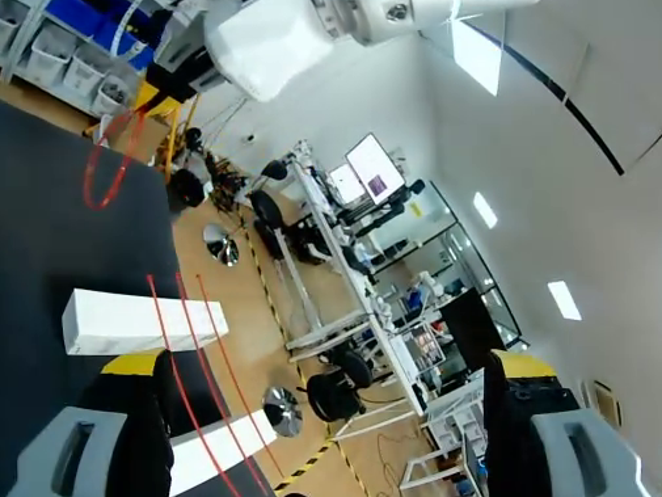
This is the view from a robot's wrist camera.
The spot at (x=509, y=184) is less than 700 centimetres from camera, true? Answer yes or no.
yes

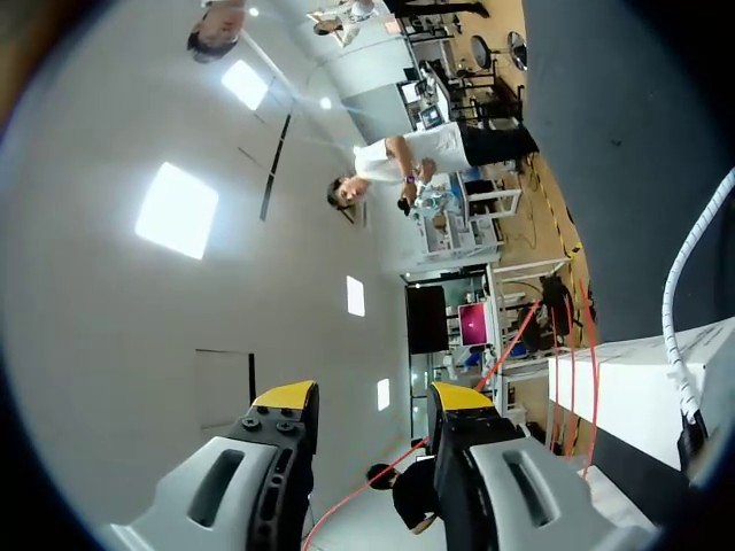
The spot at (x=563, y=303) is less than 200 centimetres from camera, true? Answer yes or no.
yes

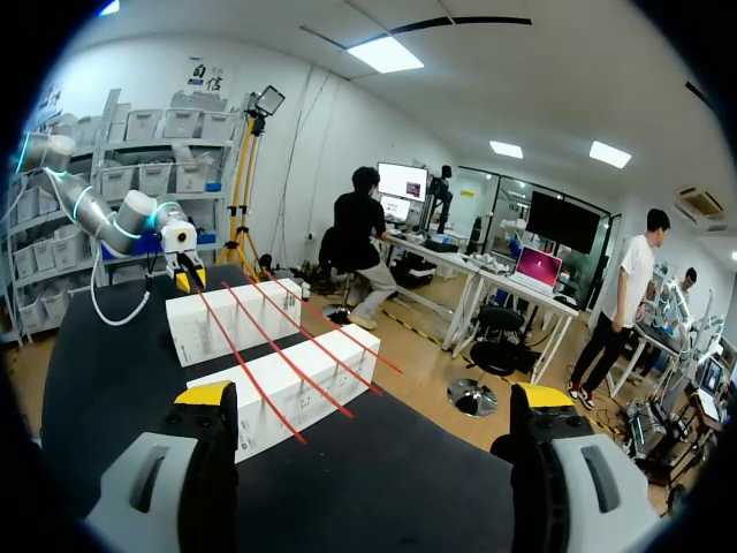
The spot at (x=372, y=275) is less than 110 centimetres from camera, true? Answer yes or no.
no

